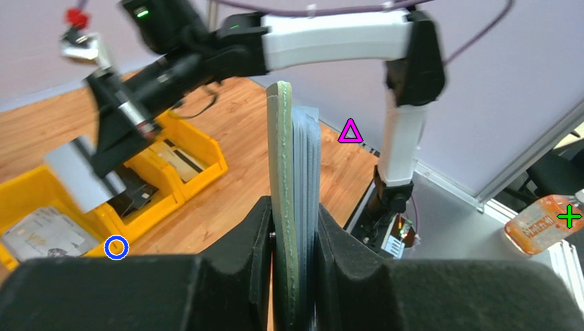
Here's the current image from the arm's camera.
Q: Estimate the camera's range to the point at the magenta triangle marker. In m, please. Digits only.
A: 0.976
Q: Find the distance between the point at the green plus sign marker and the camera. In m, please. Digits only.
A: 0.672
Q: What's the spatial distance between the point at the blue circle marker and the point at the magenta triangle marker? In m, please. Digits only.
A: 0.735
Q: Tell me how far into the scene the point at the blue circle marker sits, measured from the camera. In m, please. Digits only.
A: 0.455
